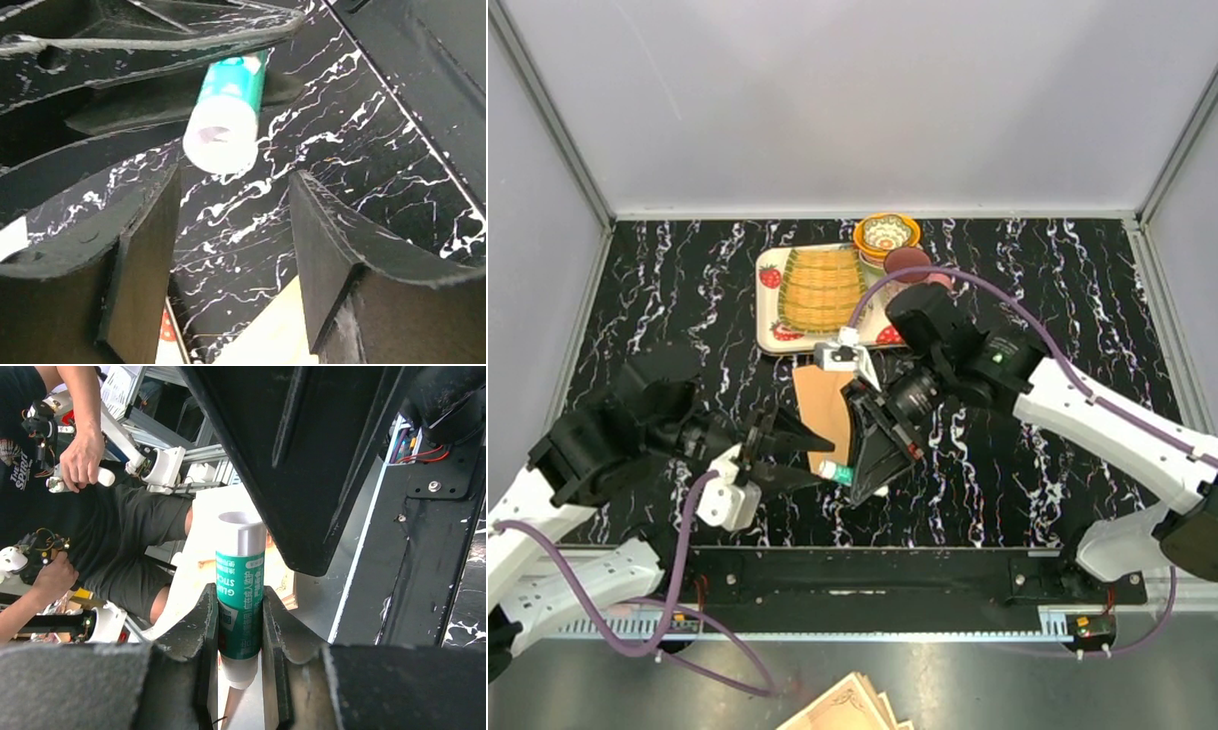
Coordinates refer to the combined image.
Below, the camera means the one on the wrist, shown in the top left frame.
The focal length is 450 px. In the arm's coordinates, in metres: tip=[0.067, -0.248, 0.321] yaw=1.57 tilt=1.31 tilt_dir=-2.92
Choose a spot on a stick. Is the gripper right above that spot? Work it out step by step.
Stick: pixel (228, 115)
Going straight down, the gripper lands at: (472, 250)
Offset right in the picture ≈ 0.020 m, after correcting for the viewing angle (in raw pixels, the point is left of the landing spot)
Offset up in the picture ≈ 0.011 m
Picture right, in the arm's axes = (cos(yaw), sin(yaw)) = (cos(1.57), sin(1.57)) = (0.001, 1.000)
Picture up, in the arm's axes = (-sin(yaw), cos(yaw)) = (-1.000, 0.001)
Move = offset right × picture right + offset up × picture up = 0.020 × (0.001, 1.000) + 0.011 × (-1.000, 0.001) = (-0.011, 0.020) m
Goal = tip + move = (0.067, -0.248) + (-0.011, 0.020) = (0.056, -0.228) m
Distance to move = √((-0.011)² + 0.020²) = 0.023 m
Lined up (within 0.02 m)? 0.023 ≥ 0.02, so no
